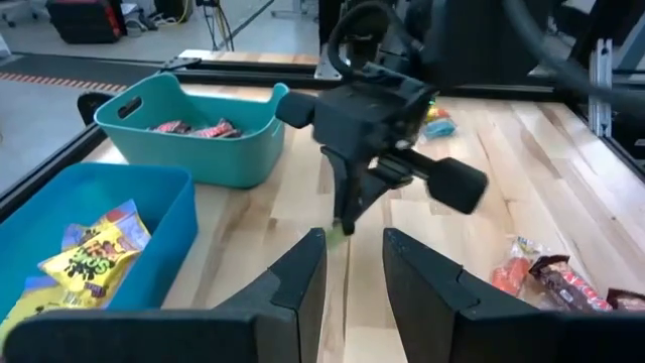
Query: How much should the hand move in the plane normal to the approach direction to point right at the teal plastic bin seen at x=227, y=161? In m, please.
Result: 0.115 m to the left / 0.040 m down
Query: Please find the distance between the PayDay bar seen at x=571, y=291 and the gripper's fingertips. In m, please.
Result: 0.250 m
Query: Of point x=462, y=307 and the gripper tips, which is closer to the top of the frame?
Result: the gripper tips
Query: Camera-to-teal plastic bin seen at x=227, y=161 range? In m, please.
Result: 0.347 m
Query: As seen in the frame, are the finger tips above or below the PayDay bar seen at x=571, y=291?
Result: above
